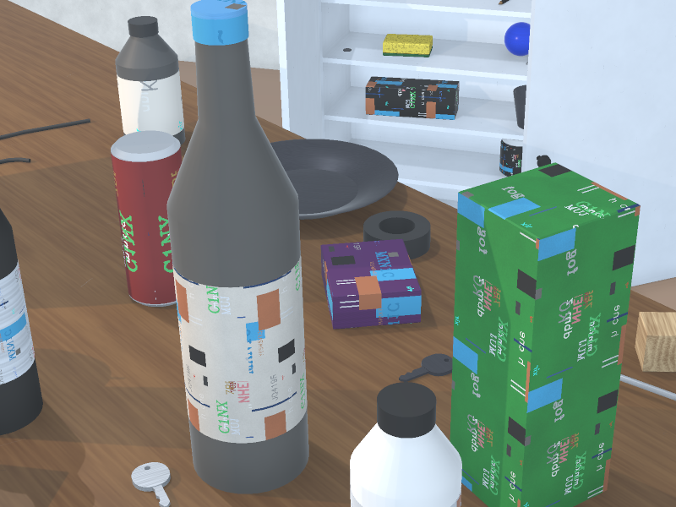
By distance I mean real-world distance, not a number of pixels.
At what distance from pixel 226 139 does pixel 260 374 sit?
0.474 ft

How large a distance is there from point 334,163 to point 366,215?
0.341 feet

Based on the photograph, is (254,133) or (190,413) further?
(190,413)

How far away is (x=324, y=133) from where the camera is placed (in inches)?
104.63

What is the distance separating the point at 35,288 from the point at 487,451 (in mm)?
441

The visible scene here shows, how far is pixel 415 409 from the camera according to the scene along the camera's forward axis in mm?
569

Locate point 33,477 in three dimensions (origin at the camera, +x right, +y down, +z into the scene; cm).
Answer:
(-19.6, 14.4, 73.6)

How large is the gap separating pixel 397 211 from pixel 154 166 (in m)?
0.251

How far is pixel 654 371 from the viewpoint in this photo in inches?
32.43

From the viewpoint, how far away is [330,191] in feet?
3.583

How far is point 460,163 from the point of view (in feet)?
8.909

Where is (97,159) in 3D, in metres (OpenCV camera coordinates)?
(-0.248, -0.097, 1.181)

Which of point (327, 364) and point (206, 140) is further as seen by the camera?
point (327, 364)

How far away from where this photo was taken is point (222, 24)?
59.6 cm

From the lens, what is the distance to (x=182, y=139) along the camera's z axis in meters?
1.209

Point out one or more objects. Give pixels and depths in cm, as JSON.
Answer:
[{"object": "box", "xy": [539, 335], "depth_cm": 61.6}, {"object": "key", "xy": [153, 480], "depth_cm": 72.5}, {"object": "bottle", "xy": [149, 81], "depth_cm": 115.6}]

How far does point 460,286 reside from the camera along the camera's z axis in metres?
0.661

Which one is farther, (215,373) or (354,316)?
(354,316)
